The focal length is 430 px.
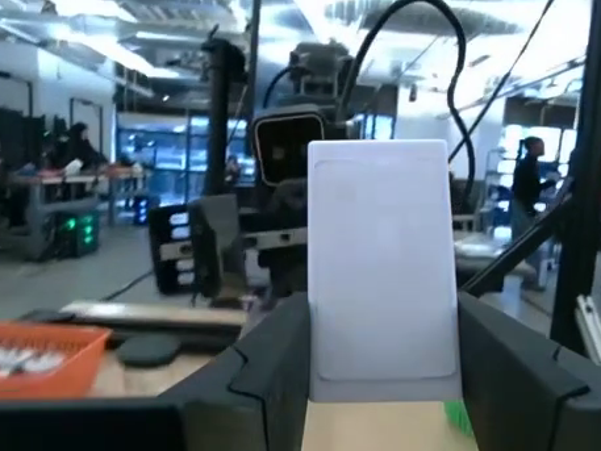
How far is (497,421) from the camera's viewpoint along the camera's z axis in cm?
7.6

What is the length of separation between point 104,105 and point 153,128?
1.988 ft

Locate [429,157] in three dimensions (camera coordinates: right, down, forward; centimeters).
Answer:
(3.2, -1.7, 10.4)

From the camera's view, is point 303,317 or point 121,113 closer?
point 303,317

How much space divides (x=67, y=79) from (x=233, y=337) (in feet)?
17.717

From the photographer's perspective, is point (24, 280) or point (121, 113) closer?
point (24, 280)

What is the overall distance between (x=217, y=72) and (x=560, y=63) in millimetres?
4351

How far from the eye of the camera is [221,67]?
1038 mm

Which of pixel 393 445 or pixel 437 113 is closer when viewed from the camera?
pixel 393 445

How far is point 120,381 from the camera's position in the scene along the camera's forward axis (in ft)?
1.568

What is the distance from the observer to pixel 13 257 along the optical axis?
13.231ft

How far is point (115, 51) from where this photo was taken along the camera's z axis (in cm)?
505.5

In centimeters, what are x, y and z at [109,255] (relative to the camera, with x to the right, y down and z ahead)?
(-181.9, 29.3, 424.9)

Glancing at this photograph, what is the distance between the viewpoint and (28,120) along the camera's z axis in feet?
14.735

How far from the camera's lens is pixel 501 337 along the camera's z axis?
0.076 m

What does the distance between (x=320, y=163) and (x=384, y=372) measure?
0.051 m

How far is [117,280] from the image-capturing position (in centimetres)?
348.4

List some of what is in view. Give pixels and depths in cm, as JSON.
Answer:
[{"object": "small white flat card", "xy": [383, 276], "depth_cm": 9.8}]
